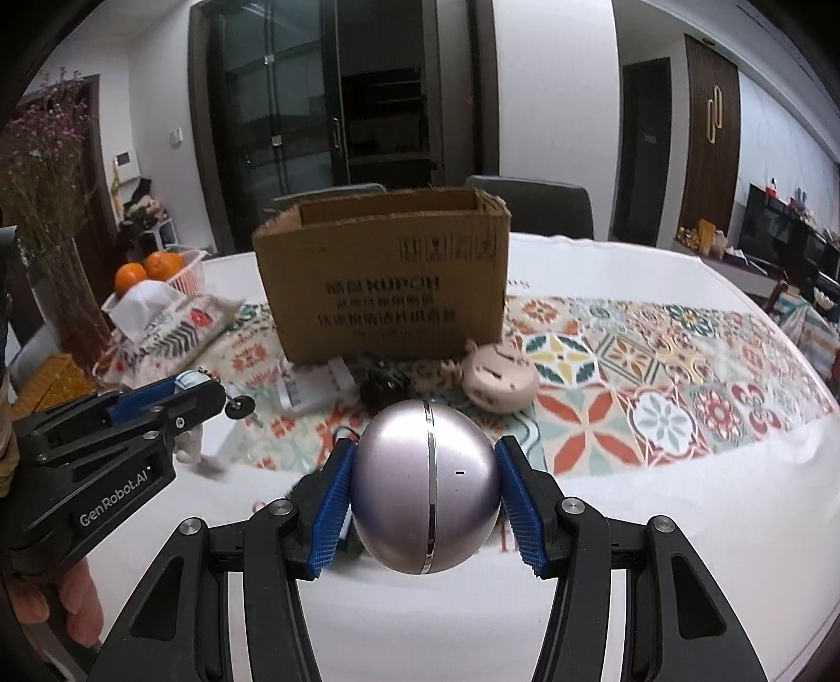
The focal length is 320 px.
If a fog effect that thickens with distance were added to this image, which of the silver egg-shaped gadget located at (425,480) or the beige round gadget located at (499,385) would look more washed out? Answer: The beige round gadget.
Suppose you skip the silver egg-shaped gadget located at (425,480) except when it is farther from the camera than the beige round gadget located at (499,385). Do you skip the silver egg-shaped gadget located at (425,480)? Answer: Yes.
